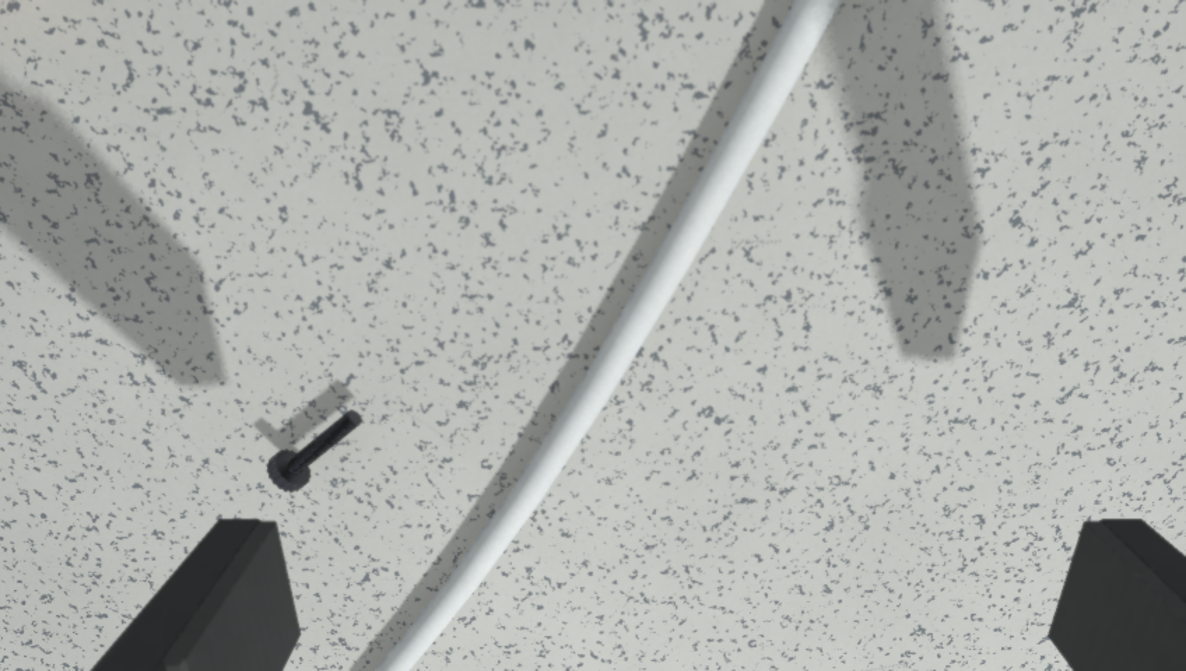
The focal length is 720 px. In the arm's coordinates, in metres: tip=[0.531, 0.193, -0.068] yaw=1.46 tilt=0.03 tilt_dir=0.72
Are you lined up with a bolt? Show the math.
Bolt: pixel (297, 466)
Going straight down, the gripper lands at: (654, 459)
Error right in the image ≈ -0.061 m
Error up in the image ≈ 0.002 m
Image right, in the arm's axes = (cos(yaw), sin(yaw)) = (cos(1.46), sin(1.46)) = (0.111, 0.994)
Image up, in the arm's axes = (-sin(yaw), cos(yaw)) = (-0.994, 0.111)
Move = error right × image right + error up × image up = -0.061 × (0.111, 0.994) + 0.002 × (-0.994, 0.111) = (-0.009, -0.060) m
Goal = tip + move = (0.531, 0.193) + (-0.009, -0.060) = (0.522, 0.133) m
Length of the move = √((-0.009)² + (-0.060)²) = 0.061 m
Lined up (within 0.02 m)? 0.061 ≥ 0.02, so no
